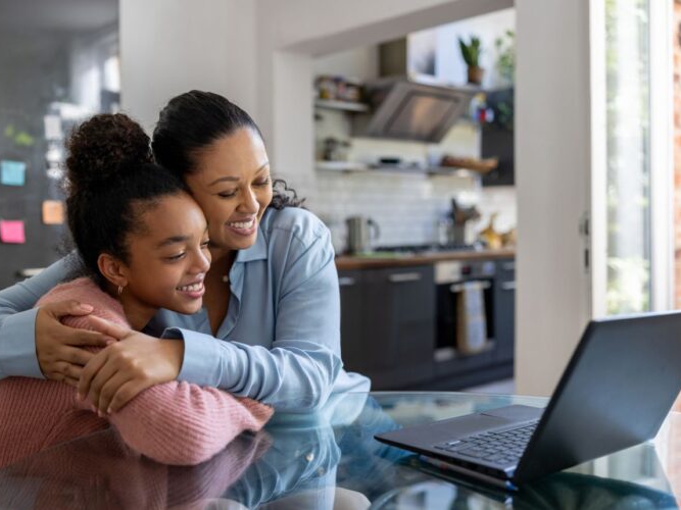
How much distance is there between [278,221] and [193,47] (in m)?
3.49

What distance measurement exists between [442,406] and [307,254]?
0.40 meters

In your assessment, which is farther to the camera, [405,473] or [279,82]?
[279,82]

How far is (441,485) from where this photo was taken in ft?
3.39

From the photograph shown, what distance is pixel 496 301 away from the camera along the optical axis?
19.1 ft

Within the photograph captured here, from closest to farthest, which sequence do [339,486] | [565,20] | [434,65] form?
[339,486], [565,20], [434,65]

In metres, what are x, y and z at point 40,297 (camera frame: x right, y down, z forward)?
(-0.59, 0.08, 1.56)

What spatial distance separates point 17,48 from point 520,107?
2.17 m

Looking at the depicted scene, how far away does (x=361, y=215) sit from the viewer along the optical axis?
6037 millimetres

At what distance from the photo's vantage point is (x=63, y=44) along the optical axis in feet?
11.8

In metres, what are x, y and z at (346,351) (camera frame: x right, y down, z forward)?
(0.04, 0.58, 4.83)

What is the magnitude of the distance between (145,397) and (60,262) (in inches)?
24.4

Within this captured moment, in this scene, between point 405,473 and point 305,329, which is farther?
point 305,329

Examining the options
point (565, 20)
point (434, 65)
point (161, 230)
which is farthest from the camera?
point (434, 65)

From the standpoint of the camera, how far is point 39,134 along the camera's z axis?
11.4 feet

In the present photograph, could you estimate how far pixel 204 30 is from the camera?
4.86 m

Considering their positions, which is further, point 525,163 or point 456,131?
point 456,131

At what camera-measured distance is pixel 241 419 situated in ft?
4.03

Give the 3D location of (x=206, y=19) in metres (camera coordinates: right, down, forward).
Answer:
(-0.82, -1.44, 4.84)

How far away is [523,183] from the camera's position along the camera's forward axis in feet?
10.8

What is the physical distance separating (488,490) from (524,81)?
257 cm

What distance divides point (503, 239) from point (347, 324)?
2486 millimetres

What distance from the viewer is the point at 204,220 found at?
1.40 m
